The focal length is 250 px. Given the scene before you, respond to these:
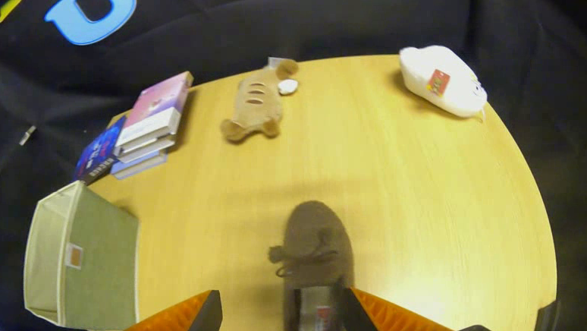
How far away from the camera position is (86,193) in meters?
0.31

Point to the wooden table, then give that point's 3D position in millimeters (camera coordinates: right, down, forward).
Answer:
(434, 217), at (206, 79, 312)

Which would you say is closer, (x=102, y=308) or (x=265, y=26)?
(x=102, y=308)

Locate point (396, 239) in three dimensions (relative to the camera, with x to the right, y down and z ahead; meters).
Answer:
(0.143, 0.112, 0.308)

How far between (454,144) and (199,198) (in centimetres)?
48.5

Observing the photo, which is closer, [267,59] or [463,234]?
[463,234]

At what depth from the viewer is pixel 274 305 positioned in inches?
11.52

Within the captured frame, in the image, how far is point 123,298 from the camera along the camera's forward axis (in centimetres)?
30.2

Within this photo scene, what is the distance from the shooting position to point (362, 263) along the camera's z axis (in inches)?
11.79

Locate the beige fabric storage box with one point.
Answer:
[83, 258]

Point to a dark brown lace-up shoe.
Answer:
[314,270]

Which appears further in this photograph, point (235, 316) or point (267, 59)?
point (267, 59)

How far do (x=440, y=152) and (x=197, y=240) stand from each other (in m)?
0.45

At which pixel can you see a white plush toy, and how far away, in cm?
(443, 80), 33.8 cm

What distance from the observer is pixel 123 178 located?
53.7cm

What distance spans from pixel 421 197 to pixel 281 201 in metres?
0.22

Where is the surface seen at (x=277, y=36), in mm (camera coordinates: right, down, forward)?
(-41, -428, 623)

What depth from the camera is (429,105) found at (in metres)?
0.45

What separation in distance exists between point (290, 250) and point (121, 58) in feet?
2.84

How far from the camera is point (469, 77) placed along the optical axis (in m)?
0.33

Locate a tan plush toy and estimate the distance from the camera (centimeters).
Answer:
(254, 106), 47.2 centimeters

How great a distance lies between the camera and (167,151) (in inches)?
21.96
